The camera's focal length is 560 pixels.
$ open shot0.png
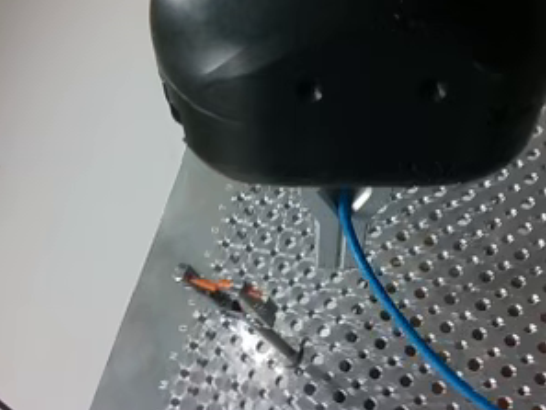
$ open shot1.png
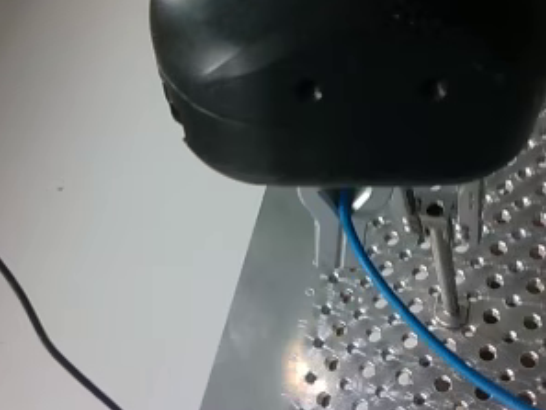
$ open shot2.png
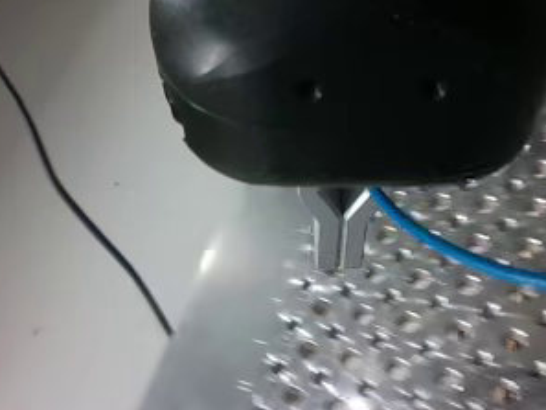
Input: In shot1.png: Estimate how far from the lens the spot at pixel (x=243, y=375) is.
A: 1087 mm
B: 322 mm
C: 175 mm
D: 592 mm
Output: B
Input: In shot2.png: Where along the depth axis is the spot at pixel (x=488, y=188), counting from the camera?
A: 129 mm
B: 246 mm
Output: B
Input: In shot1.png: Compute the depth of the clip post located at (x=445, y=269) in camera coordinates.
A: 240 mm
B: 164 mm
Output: A
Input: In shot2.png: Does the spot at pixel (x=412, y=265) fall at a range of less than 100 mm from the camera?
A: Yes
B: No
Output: B
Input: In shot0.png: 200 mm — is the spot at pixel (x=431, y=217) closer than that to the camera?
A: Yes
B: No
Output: B
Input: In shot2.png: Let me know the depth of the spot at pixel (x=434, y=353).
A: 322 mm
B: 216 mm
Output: B
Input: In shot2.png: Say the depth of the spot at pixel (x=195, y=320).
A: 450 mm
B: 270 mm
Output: B
